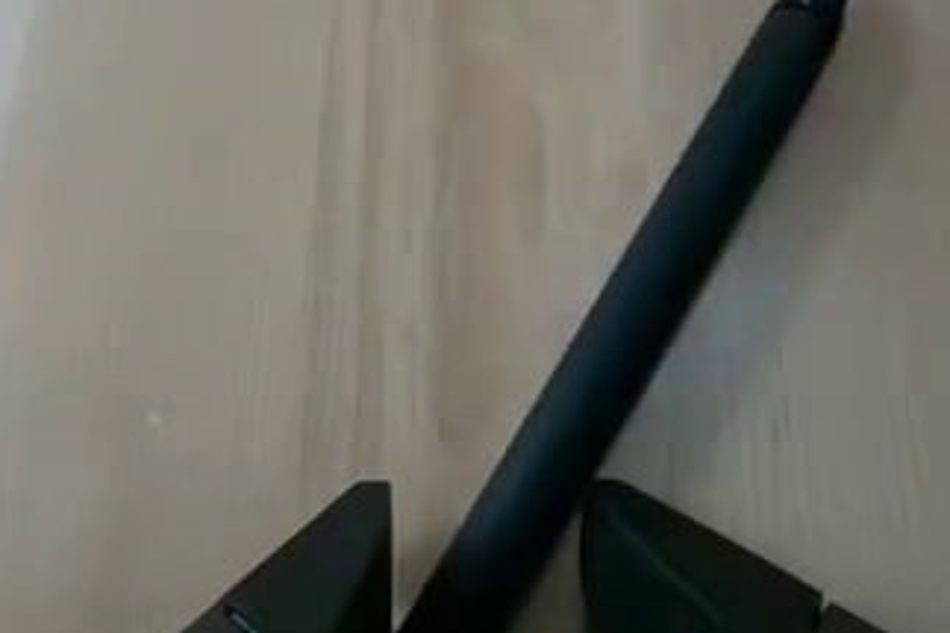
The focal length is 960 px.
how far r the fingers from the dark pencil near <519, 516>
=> ~16 mm.
